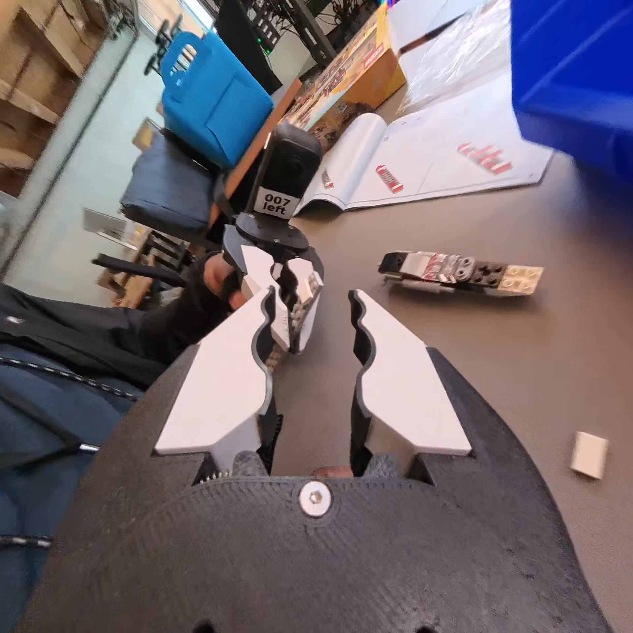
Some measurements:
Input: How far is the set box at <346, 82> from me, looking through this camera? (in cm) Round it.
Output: about 39 cm
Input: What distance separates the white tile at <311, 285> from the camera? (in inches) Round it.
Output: about 7 in
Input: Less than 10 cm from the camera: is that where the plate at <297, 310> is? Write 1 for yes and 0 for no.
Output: 0
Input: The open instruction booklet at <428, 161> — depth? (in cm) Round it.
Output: about 26 cm
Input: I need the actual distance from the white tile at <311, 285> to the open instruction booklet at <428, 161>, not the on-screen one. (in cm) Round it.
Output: about 19 cm
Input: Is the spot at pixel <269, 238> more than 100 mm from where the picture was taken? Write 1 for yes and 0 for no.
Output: 1
